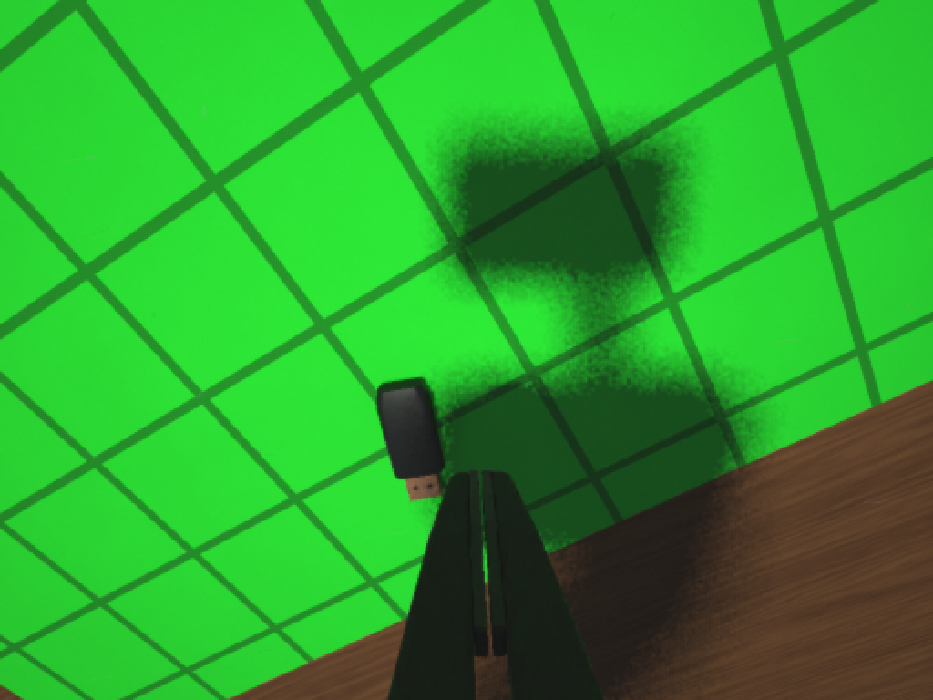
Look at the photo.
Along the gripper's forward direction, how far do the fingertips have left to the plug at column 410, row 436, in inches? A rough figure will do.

2 inches ahead.

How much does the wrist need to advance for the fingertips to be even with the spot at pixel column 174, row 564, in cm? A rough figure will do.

7 centimetres ahead.

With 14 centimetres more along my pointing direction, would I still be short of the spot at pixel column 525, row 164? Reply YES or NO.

NO.

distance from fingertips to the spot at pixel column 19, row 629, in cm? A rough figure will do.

Around 25 centimetres, I'd say.

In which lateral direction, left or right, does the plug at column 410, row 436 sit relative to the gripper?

left

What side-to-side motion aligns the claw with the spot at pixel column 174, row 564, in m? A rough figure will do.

0.12 metres to the left.

